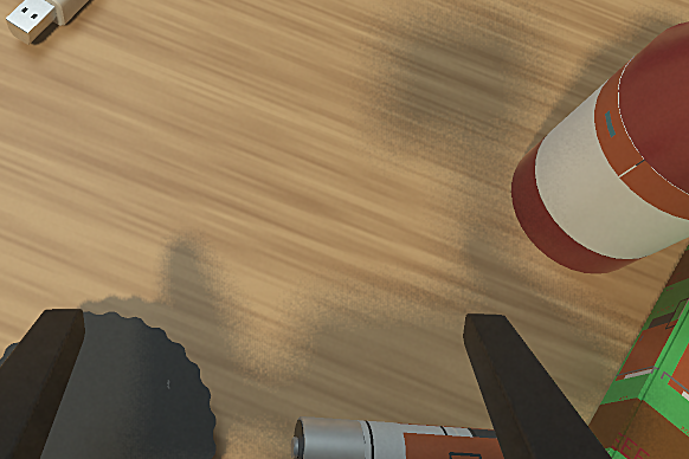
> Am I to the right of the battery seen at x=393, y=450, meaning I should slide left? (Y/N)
N
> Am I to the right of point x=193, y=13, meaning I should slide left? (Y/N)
Y
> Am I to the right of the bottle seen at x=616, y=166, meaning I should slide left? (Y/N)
N
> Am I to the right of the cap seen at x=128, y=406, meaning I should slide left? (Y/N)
Y
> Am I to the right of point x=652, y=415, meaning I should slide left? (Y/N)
N
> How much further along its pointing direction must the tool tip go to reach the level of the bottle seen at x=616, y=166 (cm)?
4.5 cm
